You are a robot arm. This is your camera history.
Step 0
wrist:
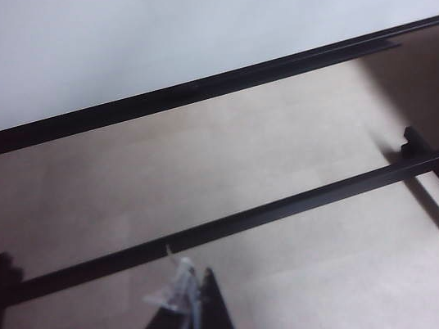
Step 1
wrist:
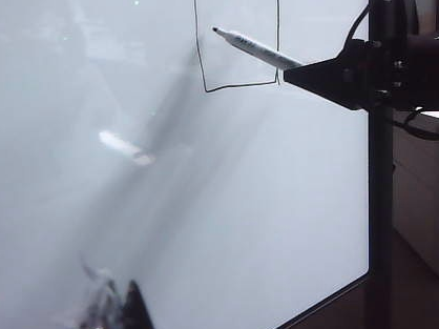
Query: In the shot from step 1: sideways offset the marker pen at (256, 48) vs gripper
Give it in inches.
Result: 3.9 right
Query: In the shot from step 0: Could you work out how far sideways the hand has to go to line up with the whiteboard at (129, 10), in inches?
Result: 4.2 left
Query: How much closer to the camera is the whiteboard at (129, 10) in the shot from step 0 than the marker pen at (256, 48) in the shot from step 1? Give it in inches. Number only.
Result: 3.6
